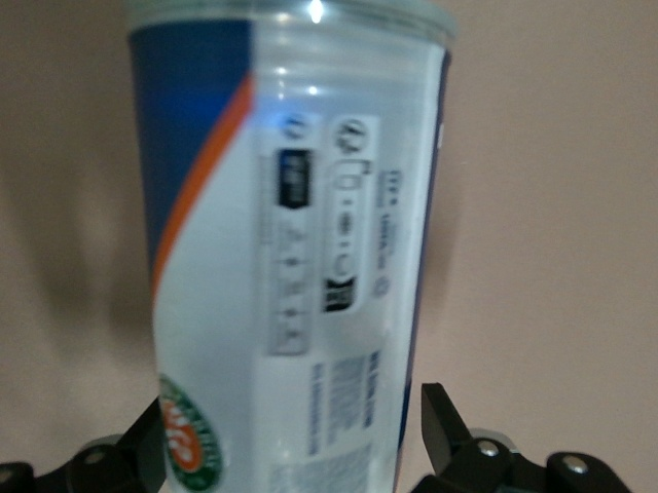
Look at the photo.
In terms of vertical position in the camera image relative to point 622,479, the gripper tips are further up.
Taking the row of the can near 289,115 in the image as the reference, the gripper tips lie below it.
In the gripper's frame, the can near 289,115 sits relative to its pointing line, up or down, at 9.5 cm up.
